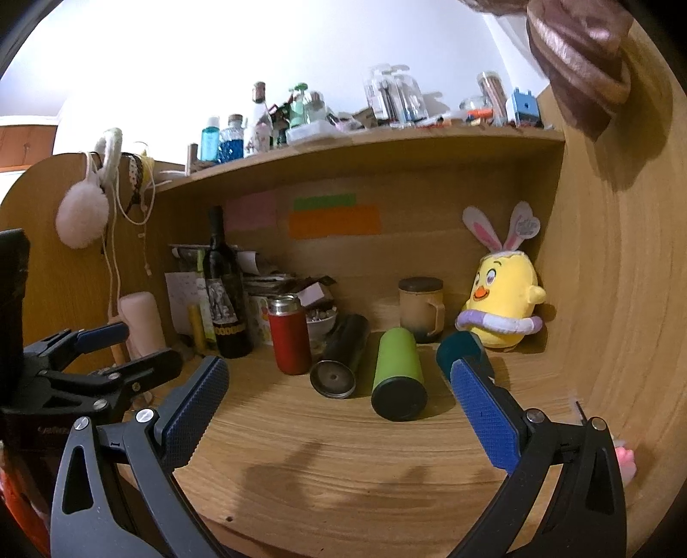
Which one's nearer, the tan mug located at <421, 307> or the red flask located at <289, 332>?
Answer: The red flask
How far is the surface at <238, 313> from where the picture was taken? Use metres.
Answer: Approximately 0.482m
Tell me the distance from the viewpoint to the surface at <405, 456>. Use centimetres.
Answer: Approximately 22.8cm
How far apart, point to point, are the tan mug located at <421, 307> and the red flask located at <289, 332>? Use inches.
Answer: Approximately 9.4in
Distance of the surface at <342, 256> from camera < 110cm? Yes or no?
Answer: Yes
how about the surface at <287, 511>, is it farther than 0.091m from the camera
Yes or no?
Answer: Yes
